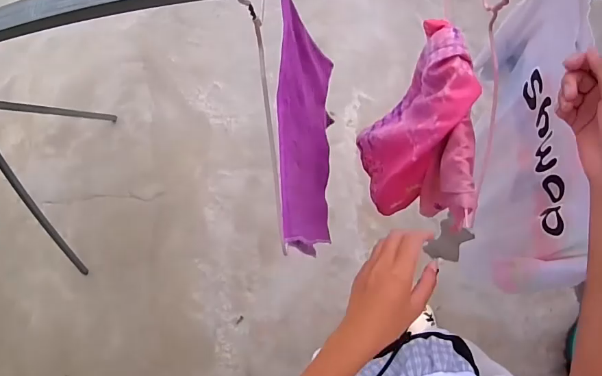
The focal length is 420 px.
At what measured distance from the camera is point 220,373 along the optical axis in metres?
1.355

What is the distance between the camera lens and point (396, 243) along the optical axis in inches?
15.72

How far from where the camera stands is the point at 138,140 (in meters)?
1.693

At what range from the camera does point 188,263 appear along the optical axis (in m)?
1.517

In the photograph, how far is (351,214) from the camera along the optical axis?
144.7cm

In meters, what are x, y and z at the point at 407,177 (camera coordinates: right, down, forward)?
(0.141, -0.013, 0.549)

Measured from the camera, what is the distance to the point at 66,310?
60.39 inches

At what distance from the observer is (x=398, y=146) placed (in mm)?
532

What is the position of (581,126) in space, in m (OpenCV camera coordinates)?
(0.257, -0.052, 0.322)

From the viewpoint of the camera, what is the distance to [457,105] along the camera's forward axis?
425 millimetres

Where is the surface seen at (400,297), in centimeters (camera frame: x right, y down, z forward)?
(9.0, 10.2, 37.2)

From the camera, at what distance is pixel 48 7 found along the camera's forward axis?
0.852 feet
